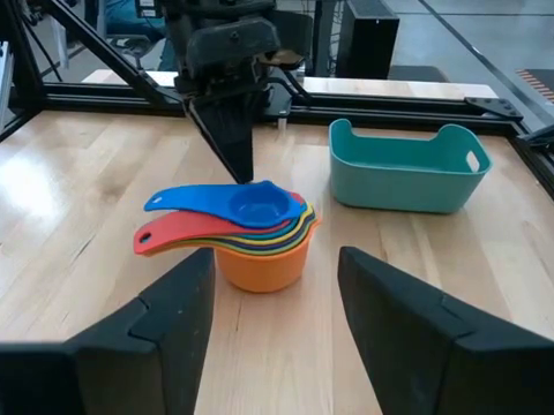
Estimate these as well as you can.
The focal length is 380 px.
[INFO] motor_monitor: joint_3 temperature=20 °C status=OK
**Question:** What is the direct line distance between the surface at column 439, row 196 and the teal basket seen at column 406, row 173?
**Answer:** Approximately 4.8 cm.

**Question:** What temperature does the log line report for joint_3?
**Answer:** 20 °C

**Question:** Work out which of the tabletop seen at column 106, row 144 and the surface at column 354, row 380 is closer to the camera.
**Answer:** The surface at column 354, row 380 is closer.

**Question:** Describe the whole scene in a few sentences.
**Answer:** A light wooden tabletop holds a nested stack of colourful measuring cups and a teal container with handle holes. A black robot arm reaches down over the stack from behind, while two dark gripper fingers show at the bottom of the view. Black metal framing runs along the table's edges, with floor and equipment visible beyond.

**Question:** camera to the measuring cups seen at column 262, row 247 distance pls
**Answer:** 28.1 cm from the camera.

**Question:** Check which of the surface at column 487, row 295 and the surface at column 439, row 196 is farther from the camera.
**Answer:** My answer is the surface at column 439, row 196.

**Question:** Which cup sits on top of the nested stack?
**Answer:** The small blue cup is on top of the stack.

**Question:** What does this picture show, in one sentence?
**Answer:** It shows a robot workspace with a stack of colourful measuring cups and a teal bin on a wooden table.

